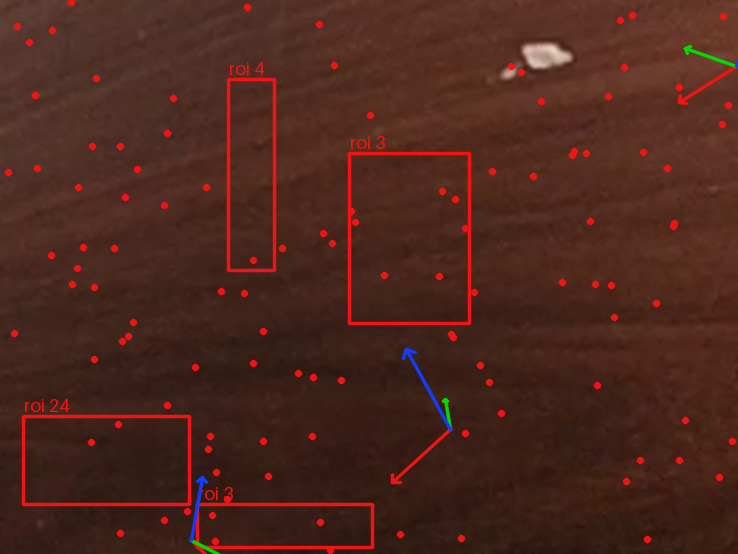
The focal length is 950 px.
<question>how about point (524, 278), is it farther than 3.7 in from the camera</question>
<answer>yes</answer>
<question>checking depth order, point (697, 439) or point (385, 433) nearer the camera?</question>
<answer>point (697, 439)</answer>
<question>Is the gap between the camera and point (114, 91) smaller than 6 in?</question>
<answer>no</answer>
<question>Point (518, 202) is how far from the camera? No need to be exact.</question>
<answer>roughly 6 in</answer>
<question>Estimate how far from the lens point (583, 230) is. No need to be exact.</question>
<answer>roughly 5 in</answer>
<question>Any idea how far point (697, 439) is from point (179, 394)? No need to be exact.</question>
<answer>roughly 3 in</answer>
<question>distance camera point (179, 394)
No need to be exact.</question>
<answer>roughly 6 in</answer>
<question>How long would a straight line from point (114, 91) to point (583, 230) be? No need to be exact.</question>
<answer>roughly 4 in</answer>
